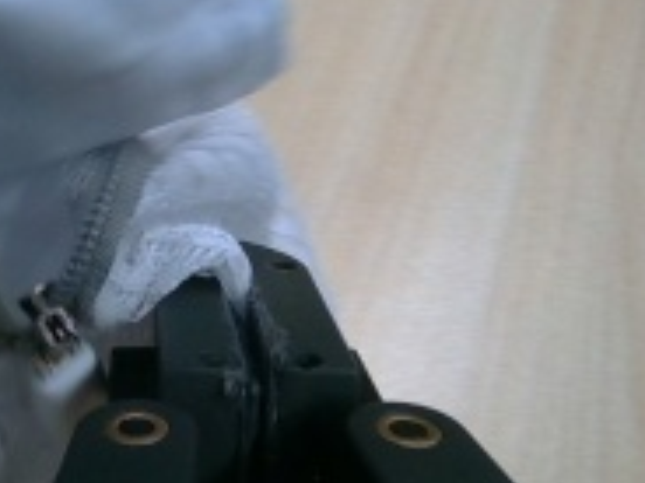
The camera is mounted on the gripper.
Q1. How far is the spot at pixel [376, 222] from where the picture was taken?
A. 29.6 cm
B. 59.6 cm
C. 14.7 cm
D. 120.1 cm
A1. C.

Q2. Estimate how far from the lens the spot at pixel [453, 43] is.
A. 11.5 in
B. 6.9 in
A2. B.

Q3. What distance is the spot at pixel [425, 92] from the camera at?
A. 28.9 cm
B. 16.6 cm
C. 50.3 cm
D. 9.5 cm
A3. B.

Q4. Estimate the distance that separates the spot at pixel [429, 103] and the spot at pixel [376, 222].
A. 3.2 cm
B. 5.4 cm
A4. A.

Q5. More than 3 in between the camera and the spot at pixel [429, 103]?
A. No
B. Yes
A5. B.

